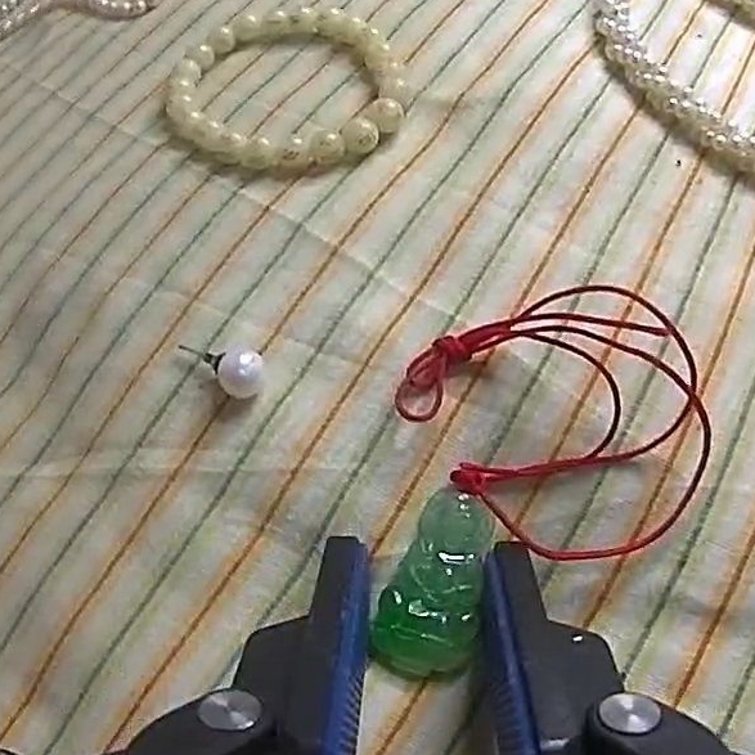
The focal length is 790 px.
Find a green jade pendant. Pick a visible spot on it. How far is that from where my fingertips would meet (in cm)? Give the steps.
Where the fingertips would meet: pixel (419, 573), depth ≈ 12.9 cm
Green jade pendant: pixel (425, 629), depth ≈ 11.8 cm
Ahead = object depth - fingertip depth = 11.8 - 12.9 = -1.1 cm
Right of the fingertips ≈ 0.1 cm
Down from the fingertips ≈ 0.6 cm
Total distance = √(ahead² + right² + down²) = √((-1.1)² + 0.1² + 0.6²) = 1.3 cm
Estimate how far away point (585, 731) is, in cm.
7.6
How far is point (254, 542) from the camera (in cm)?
12.9
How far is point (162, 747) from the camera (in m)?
0.07
